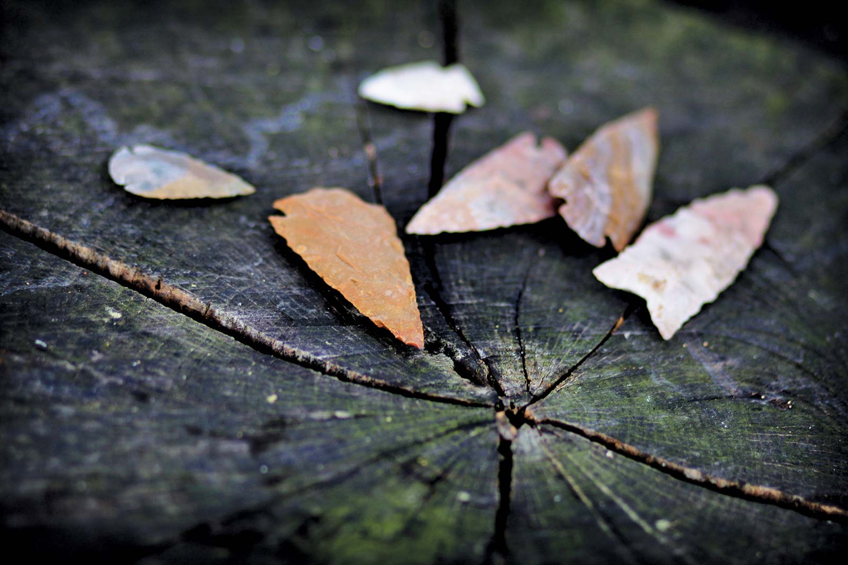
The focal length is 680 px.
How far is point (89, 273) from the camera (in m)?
0.117
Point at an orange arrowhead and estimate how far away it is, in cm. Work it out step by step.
Location: (354, 255)
Edge pixels: (297, 194), (422, 347)
Size in pixels = √((422 − 297)² + (347 − 194)²) = 198 px
Actual size ≈ 3.7 cm
Depth = focal length × actual size / size in pixels = 680 × 3.7 / 198 = 12.7 cm
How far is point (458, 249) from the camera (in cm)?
13.5
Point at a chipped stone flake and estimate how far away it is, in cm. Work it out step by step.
Location: (691, 254)
Edge pixels: (637, 293), (776, 195)
Size in pixels = √((776 − 637)² + (293 − 195)²) = 170 px
Actual size ≈ 3.5 cm
Depth = focal length × actual size / size in pixels = 680 × 3.5 / 170 = 14.0 cm
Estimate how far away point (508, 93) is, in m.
0.183
